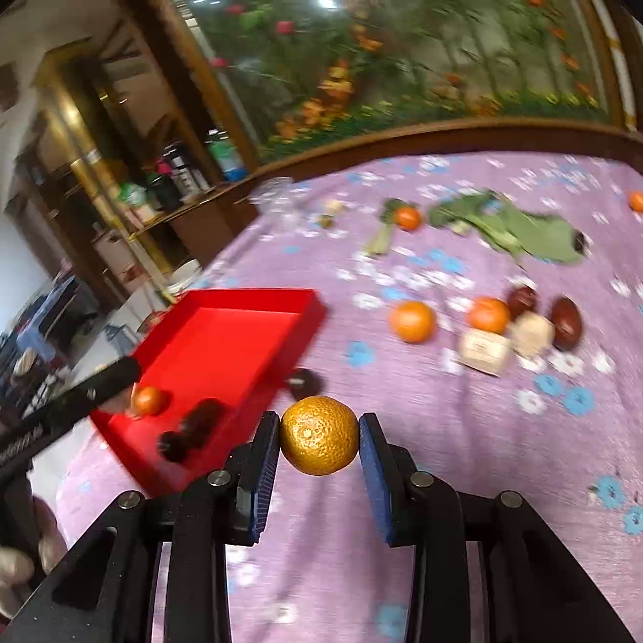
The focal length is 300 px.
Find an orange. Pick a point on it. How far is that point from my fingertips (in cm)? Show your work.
Where the fingertips would meet: at (318, 425), depth ≈ 12.9 cm
Orange: at (319, 434), depth ≈ 10.9 cm
Forward = object depth − fingertip depth = 10.9 − 12.9 = -2.0 cm
Right of the fingertips ≈ 0.0 cm
Down from the fingertips ≈ -0.2 cm
Straight-line distance = √(forward² + right² + down²) = √((-2.0)² + 0.0² + (-0.2)²) = 2.0 cm
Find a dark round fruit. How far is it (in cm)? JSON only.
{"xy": [170, 445], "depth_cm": 23.2}
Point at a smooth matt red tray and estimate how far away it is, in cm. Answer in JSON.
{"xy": [231, 346], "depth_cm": 33.0}
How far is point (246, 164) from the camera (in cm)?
133.0
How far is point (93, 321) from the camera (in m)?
3.24
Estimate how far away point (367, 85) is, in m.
0.92
